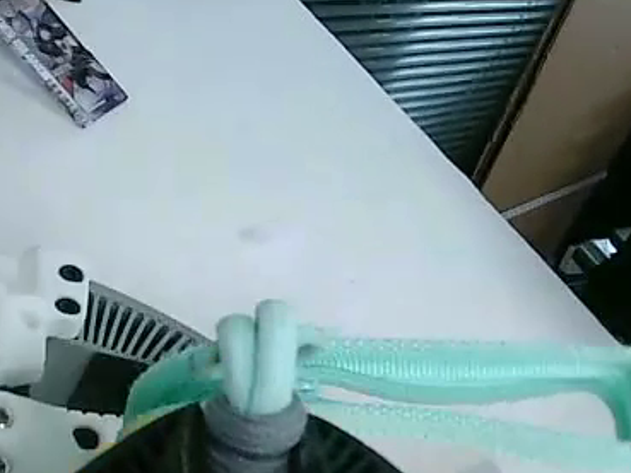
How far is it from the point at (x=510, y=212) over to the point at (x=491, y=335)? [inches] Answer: 33.8 inches
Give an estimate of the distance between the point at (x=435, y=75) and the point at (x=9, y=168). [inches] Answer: 32.5 inches
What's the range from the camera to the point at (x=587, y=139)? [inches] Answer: 51.9 inches
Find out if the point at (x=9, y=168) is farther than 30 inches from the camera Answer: No
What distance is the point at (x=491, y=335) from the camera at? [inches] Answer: 19.7 inches
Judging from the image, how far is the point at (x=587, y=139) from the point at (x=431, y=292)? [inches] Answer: 35.9 inches
